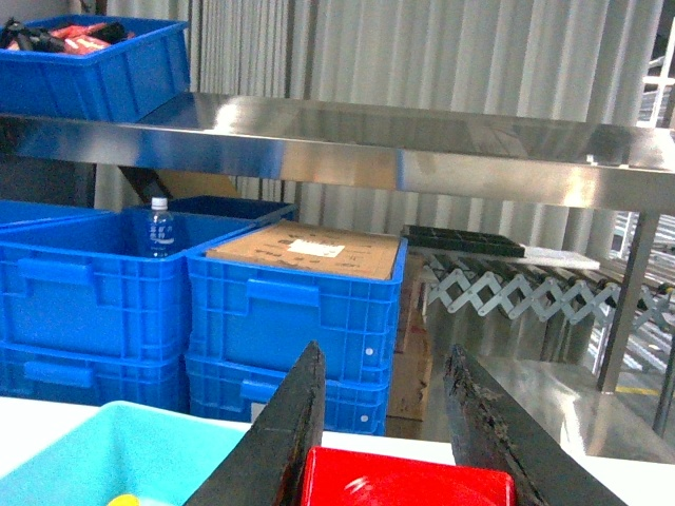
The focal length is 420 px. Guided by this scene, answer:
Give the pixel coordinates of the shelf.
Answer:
[422, 158]

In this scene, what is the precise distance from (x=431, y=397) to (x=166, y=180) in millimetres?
1112

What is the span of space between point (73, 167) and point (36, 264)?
33.29 inches

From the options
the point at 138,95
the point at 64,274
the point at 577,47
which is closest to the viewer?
the point at 64,274

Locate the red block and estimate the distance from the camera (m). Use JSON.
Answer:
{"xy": [406, 489], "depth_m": 0.068}

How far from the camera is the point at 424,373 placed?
3.370 ft

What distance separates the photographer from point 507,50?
1.889m

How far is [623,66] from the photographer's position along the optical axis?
6.210 feet

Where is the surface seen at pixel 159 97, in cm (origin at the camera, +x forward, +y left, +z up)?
(103.9, 46.0, 40.9)

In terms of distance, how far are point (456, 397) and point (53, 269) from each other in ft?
2.157

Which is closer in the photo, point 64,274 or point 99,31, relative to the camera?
point 64,274

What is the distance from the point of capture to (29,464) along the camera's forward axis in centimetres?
34.4

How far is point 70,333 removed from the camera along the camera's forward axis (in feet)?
2.043

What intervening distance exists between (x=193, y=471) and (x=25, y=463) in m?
0.143

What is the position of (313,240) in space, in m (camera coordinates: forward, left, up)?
(0.853, 0.065, 0.043)

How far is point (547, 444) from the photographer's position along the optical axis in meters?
0.070

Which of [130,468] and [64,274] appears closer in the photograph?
[130,468]

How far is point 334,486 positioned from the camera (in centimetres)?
7.3

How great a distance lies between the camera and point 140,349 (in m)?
0.614
